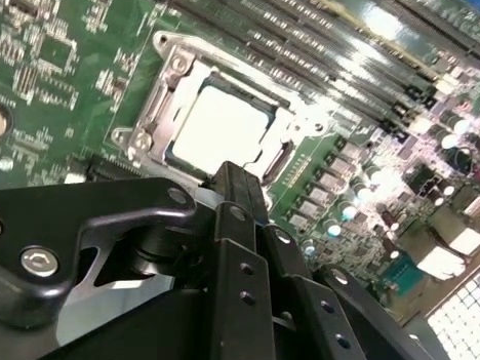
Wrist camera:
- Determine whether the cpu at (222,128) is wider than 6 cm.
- no
